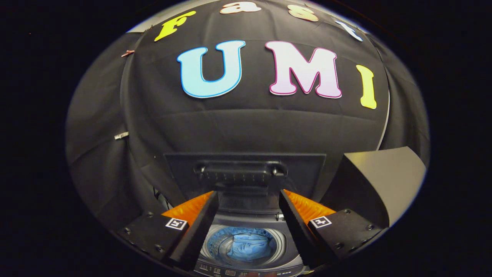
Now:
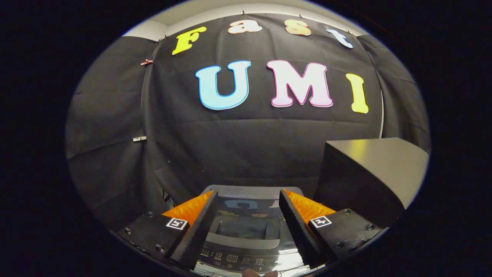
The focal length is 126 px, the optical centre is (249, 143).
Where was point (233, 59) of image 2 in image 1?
[223, 39]
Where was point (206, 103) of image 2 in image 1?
[189, 90]
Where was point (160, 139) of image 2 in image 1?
[143, 133]
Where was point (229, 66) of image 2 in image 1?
[218, 46]
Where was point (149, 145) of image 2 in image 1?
[132, 141]
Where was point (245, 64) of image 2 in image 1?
[237, 44]
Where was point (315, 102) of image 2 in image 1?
[322, 92]
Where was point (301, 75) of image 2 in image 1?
[307, 60]
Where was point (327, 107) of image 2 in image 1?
[335, 99]
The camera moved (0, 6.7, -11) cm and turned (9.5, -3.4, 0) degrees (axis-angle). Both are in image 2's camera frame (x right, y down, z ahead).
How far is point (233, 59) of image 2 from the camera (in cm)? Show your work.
Match in image 1: (223, 39)
Lens distortion: too large to triangulate
Depth by eye ≈ 58.1 cm
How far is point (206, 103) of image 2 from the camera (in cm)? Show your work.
Match in image 1: (189, 90)
Lens distortion: too large to triangulate
Depth by eye ≈ 65.3 cm
